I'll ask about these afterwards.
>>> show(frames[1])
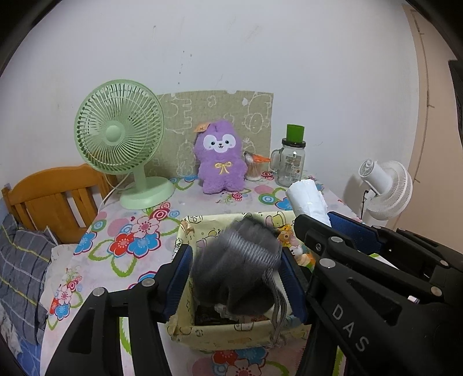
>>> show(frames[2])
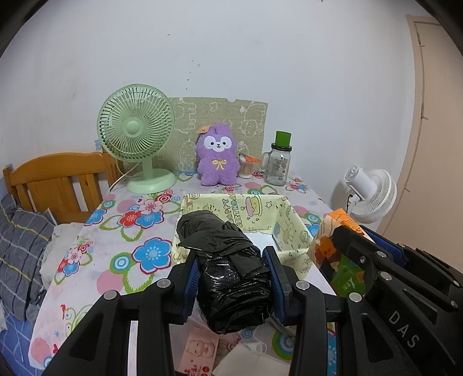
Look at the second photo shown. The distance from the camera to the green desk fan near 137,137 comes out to 40.5 cm.
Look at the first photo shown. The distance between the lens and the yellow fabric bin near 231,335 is 10.8 cm.
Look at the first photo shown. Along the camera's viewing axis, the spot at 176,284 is 7.6 cm out.
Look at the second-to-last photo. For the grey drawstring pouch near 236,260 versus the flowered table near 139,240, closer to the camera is the grey drawstring pouch.
